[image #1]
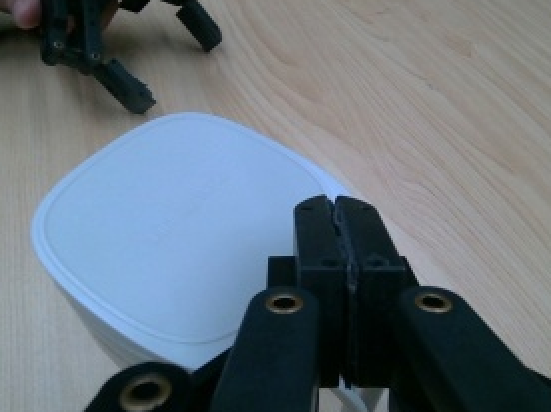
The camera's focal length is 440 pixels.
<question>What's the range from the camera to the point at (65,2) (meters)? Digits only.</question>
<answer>0.287</answer>
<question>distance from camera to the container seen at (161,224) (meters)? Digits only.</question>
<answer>0.124</answer>
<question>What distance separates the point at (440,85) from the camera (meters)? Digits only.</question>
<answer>0.363</answer>
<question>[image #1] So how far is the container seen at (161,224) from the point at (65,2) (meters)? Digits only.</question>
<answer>0.238</answer>
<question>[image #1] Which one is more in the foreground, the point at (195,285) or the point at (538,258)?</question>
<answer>point at (195,285)</answer>
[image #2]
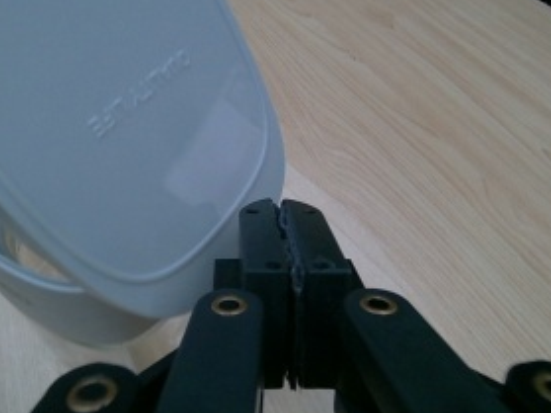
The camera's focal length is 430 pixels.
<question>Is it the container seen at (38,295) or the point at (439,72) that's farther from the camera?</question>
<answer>point at (439,72)</answer>
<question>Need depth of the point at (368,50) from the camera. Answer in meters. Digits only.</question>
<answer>0.380</answer>
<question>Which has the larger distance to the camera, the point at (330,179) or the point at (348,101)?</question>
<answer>point at (348,101)</answer>
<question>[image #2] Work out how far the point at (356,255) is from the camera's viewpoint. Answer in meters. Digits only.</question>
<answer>0.246</answer>
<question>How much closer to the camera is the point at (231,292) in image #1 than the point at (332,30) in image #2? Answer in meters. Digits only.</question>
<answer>0.288</answer>
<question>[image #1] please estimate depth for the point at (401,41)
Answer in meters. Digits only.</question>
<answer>0.404</answer>
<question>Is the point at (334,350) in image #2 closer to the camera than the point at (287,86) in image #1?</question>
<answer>Yes.</answer>
